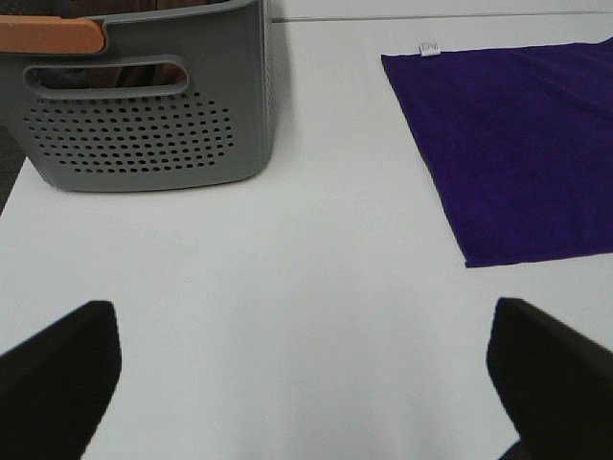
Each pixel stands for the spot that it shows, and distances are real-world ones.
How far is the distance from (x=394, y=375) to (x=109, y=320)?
29.1 centimetres

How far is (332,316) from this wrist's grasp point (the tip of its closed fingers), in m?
0.28

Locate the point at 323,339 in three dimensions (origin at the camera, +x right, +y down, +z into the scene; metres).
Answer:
(0.015, 0.105, 0.381)

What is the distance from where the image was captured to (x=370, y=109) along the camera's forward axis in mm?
564

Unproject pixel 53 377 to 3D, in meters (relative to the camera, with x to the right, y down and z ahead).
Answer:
(-0.048, 0.032, 0.091)

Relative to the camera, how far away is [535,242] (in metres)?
0.44

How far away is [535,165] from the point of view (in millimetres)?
505

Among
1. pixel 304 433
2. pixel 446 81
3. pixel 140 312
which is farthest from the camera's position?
pixel 446 81

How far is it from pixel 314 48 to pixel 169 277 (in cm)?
38.3

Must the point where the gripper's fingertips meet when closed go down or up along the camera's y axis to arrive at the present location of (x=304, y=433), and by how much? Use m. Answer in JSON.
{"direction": "down", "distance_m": 0.127}

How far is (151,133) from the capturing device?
420mm

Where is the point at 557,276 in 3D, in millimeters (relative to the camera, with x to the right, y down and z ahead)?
(223, 59, 420)

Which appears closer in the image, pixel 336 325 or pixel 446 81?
pixel 336 325

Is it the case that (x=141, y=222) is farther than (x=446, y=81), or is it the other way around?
(x=446, y=81)

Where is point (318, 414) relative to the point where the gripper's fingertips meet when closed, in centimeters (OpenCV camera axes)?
(1.0, 11.7, 22.4)

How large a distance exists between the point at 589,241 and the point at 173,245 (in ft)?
1.26

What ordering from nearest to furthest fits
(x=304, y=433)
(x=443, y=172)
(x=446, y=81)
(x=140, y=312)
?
(x=304, y=433)
(x=140, y=312)
(x=443, y=172)
(x=446, y=81)

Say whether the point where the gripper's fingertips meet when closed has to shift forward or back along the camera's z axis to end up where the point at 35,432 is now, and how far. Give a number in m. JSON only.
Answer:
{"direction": "back", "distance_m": 0.035}

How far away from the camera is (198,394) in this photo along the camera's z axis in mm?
353

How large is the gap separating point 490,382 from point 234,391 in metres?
0.19

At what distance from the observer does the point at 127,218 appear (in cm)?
45.7

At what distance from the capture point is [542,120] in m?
0.55

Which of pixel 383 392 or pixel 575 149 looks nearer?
pixel 383 392

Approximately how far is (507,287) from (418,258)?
0.08 meters

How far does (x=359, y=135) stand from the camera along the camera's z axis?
53.5 centimetres

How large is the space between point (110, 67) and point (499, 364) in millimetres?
364

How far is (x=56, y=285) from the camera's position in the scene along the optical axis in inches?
16.17
